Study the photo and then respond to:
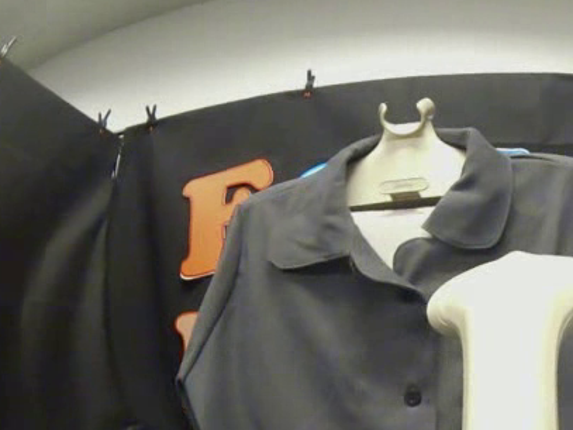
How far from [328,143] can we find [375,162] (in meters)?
0.801

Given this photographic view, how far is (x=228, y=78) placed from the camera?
1.680 m

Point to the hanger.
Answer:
(404, 161)

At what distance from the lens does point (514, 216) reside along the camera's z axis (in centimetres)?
36.5

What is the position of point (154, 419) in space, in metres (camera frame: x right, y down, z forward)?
(-0.443, 0.606, 1.196)

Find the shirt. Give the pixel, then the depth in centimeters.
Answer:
[330, 379], 35.3 centimeters

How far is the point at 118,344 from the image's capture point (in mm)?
1258

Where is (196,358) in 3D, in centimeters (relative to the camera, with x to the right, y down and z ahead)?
(-8.8, 13.4, 39.1)

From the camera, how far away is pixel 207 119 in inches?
57.94

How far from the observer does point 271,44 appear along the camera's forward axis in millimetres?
1718

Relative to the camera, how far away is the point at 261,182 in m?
1.278

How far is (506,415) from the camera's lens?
0.351 ft

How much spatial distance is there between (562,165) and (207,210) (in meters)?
1.041

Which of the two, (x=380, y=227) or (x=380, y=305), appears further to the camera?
(x=380, y=227)

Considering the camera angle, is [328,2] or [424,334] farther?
[328,2]

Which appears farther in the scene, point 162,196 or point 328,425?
point 162,196

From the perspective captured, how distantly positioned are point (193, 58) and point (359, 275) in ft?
5.738

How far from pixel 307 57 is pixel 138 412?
1.398 m

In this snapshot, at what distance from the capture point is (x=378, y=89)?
128.3 centimetres
